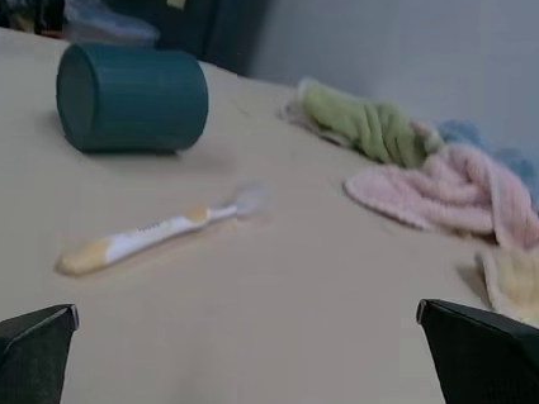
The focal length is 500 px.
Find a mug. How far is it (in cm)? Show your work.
Location: (133, 96)
Endpoints: (56, 97), (208, 99)
Apparent span = √((208 - 56)² + (99 - 97)²) = 152 px
Physical span ≈ 11.8 cm
Depth = focal length · physical span / apparent span = 500 · 11.8 / 152 = 38.8 cm
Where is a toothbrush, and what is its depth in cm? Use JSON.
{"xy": [154, 234], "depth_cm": 29.4}
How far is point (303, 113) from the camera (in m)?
0.67
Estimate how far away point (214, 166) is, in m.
0.45
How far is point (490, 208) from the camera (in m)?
0.53
